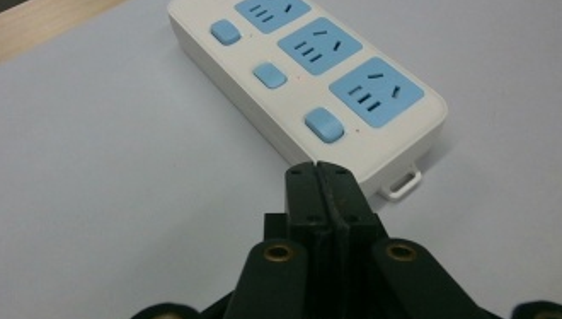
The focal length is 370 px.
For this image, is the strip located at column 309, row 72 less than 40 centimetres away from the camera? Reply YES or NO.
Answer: YES
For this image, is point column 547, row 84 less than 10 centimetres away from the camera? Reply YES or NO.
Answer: NO
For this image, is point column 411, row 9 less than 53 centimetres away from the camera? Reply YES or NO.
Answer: YES
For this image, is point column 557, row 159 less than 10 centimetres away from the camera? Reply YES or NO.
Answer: NO
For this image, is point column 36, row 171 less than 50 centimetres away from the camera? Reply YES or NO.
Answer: YES
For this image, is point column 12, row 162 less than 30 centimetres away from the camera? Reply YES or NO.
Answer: YES
